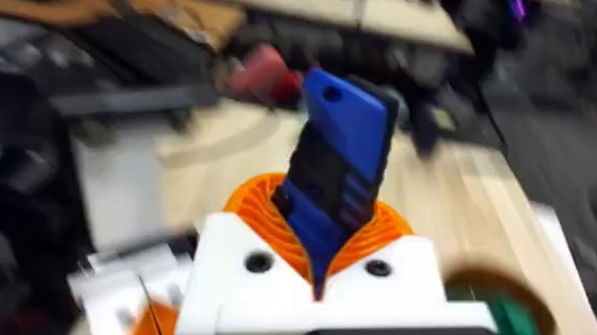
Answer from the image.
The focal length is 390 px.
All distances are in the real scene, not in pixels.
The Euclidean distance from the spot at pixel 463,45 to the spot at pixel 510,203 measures 1453 millimetres.
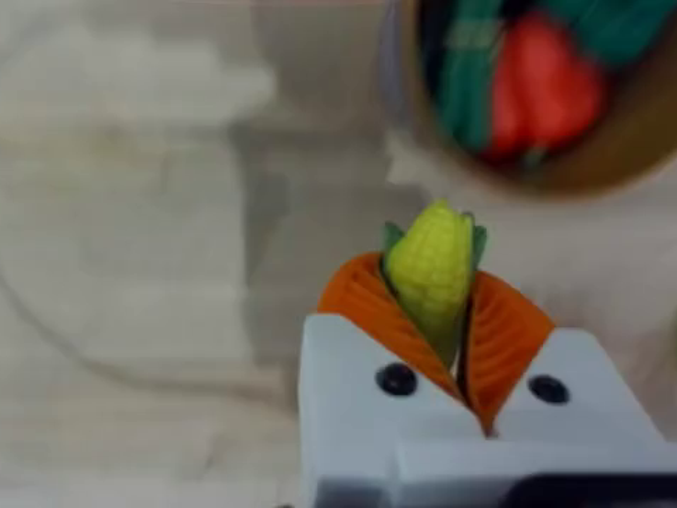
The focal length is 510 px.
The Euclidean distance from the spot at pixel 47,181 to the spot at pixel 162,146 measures 69 millimetres.
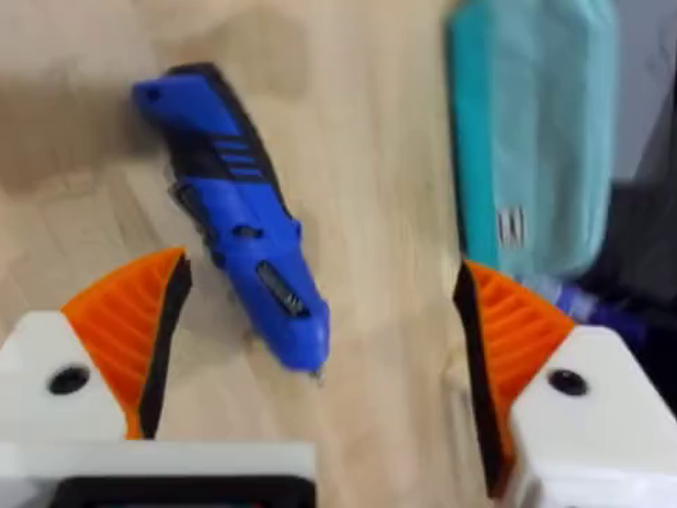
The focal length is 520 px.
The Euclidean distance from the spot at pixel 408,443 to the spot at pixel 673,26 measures 1131 millimetres.
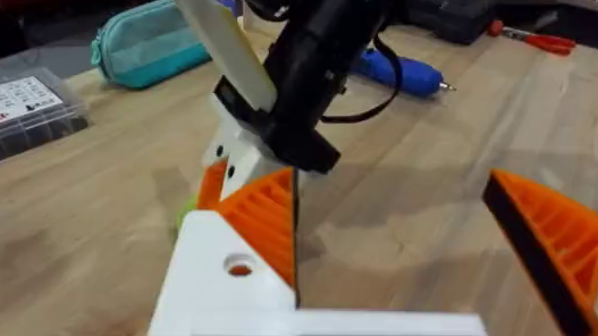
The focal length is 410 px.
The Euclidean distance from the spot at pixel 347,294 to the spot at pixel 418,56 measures 532 millimetres.
